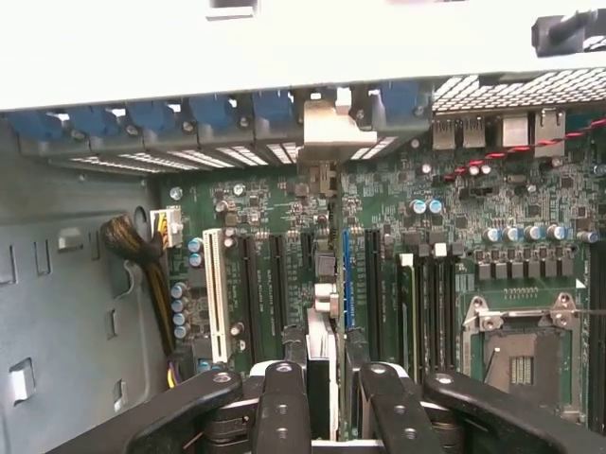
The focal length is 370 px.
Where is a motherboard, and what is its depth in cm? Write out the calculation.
Position in the image: (468, 270)
Edge pixels: (169, 276), (597, 276)
Apparent size = 597 - 169 = 428 px
Physical size ≈ 27.9 cm
Distance from the camera = focal length · physical size / apparent size = 370 · 27.9 / 428 = 24.1 cm
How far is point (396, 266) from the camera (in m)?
0.242
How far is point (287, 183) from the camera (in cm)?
23.9
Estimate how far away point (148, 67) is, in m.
0.090
